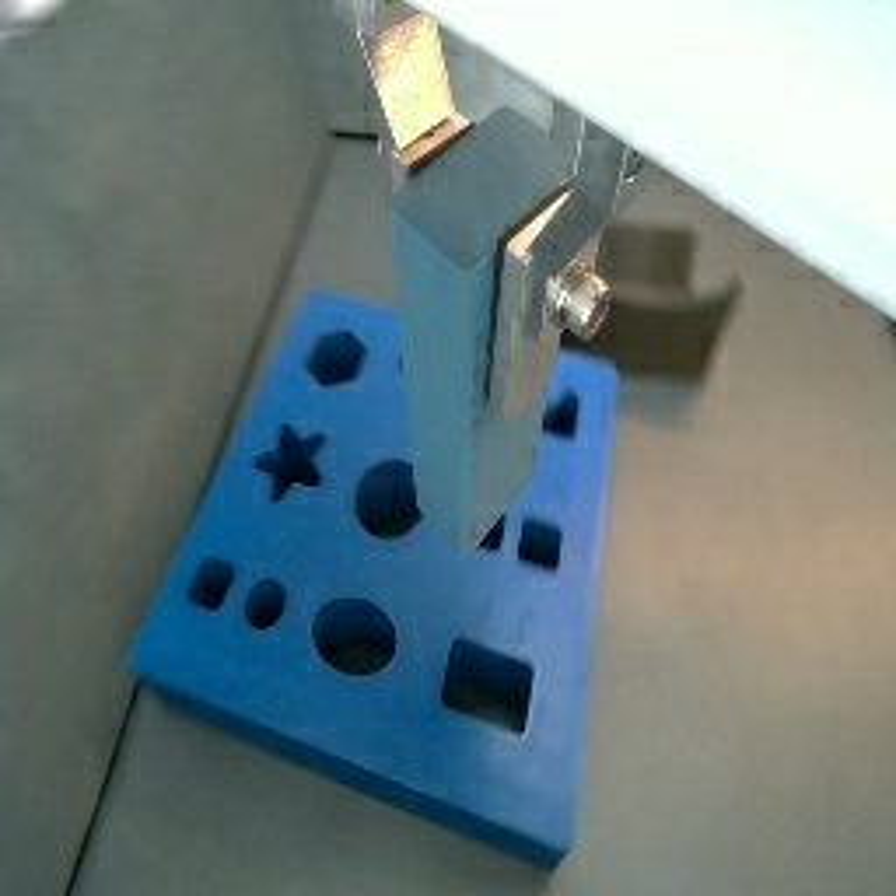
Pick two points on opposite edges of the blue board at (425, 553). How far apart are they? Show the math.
Actual span ≈ 22.6 cm
Opposite edges: (222, 469), (594, 623)
Span in pixels = √((594 - 222)² + (623 - 469)²) = 403 px
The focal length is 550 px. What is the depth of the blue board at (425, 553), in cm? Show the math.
Distance = focal length × actual span / span in pixels = 550 × 22.6 / 403 = 30.8 cm
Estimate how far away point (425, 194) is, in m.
0.13
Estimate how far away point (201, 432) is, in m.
0.40
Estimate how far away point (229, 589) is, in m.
0.33
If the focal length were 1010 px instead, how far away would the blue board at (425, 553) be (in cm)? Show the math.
Distance = focal length × actual span / span in pixels = 1010 × 22.6 / 403 = 56.6 cm
